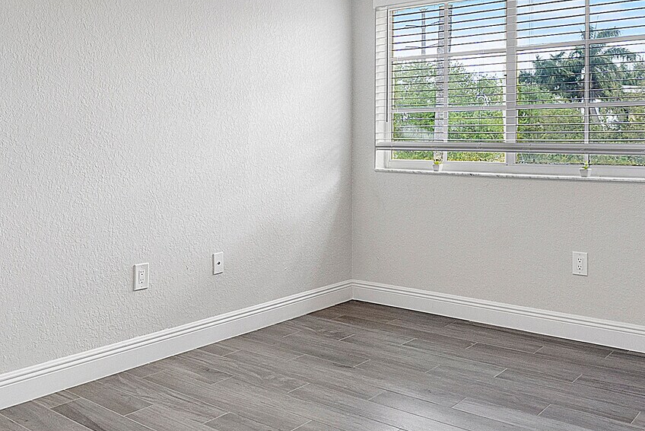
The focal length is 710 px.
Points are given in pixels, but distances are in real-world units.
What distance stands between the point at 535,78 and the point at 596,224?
0.86 metres

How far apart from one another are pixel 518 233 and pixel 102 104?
7.71 feet

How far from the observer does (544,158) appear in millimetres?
3948

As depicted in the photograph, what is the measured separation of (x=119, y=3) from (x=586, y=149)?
2.49 m

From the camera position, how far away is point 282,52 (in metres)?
4.16

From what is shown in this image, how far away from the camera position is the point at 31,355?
9.98 feet

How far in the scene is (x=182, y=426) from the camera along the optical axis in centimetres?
276

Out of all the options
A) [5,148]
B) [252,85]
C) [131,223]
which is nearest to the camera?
[5,148]

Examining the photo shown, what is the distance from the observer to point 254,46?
3.97 m

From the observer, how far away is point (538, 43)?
3.90m

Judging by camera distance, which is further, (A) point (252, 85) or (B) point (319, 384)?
(A) point (252, 85)

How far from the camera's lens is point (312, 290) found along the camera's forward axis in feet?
14.9

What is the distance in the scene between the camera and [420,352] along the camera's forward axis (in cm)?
371

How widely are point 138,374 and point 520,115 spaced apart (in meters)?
2.46

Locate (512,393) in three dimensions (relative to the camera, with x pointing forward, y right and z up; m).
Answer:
(3.13, 0.81, -0.74)

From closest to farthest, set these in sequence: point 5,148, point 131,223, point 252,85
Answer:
1. point 5,148
2. point 131,223
3. point 252,85

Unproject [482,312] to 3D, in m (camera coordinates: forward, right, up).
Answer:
(4.23, 0.93, -0.55)

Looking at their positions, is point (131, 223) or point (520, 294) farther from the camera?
point (520, 294)

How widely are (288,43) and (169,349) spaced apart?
1885 millimetres

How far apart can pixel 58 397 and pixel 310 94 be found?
2277mm

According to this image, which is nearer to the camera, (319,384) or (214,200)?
(319,384)

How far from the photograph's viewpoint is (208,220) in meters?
3.80

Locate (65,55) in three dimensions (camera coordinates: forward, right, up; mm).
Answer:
(3021, -1122, 704)
